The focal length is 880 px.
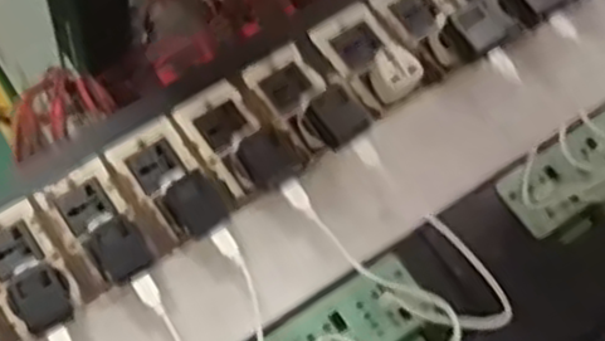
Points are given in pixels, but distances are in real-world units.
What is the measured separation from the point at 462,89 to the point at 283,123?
0.529ft

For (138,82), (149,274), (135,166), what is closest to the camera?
(149,274)

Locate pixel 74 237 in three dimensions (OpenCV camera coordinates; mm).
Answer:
(-187, 55, 707)

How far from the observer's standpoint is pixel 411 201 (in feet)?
2.69

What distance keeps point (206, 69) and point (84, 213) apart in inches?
8.64

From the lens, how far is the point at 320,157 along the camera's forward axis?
0.75 metres

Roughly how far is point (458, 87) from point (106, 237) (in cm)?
33.9

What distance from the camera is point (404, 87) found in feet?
2.55

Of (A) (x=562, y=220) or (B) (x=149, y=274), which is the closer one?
(B) (x=149, y=274)

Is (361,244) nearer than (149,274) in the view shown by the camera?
No

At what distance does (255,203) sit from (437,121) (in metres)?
0.19

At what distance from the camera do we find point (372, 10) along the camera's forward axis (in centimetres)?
82.6

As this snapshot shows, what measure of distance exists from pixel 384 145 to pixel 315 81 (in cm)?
8.9

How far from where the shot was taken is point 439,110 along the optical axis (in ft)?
2.63

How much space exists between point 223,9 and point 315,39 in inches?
4.90

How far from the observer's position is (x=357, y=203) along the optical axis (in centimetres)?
75.1

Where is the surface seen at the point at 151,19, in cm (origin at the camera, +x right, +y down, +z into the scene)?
(-14.7, -14.7, 84.4)

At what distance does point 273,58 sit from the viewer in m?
0.79

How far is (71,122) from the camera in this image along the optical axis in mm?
787

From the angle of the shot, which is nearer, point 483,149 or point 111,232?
point 111,232

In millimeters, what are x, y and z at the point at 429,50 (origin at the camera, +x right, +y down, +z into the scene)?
(115, -110, 820)

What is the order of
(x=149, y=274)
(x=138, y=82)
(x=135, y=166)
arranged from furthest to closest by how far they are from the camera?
(x=138, y=82) > (x=135, y=166) > (x=149, y=274)

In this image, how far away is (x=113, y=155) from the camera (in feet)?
2.44
